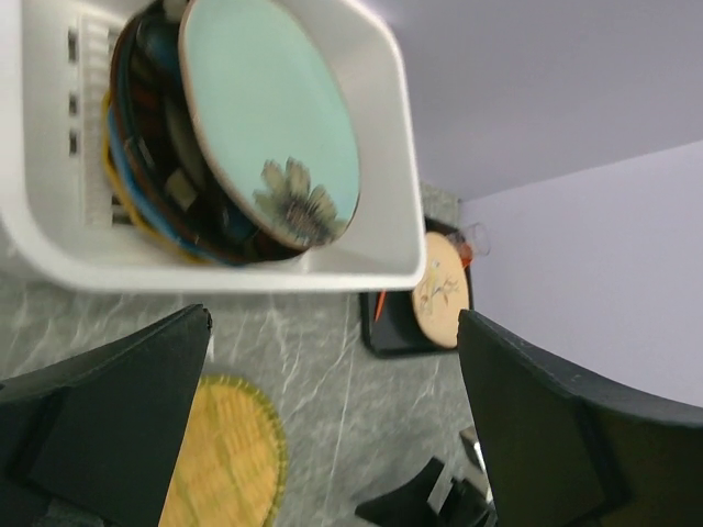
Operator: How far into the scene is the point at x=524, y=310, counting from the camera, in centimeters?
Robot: 86.1cm.
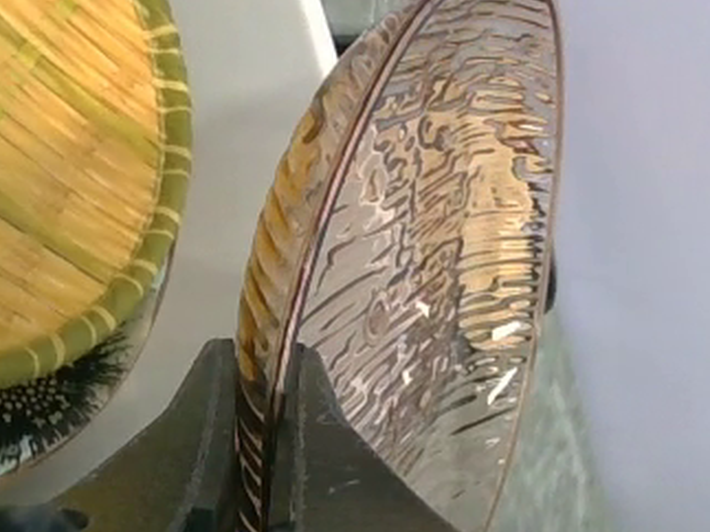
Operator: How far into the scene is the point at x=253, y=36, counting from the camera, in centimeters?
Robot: 32.2cm.
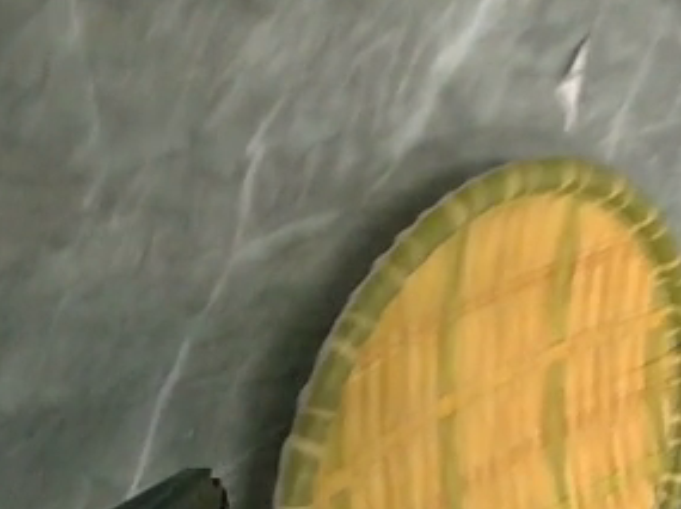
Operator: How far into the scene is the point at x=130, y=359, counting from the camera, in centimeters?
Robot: 20.0cm.
